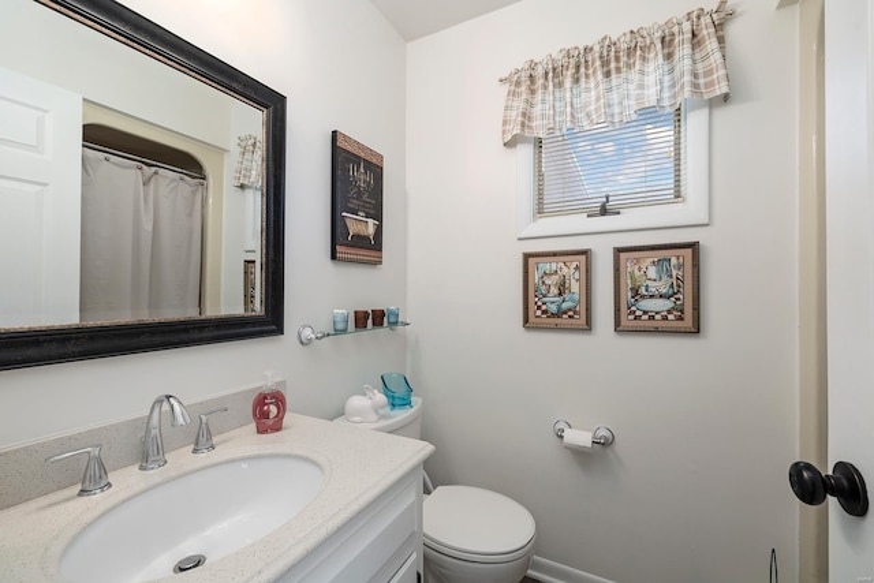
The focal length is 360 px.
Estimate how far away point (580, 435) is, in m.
1.454
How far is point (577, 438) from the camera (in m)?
1.433
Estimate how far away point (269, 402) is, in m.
1.036
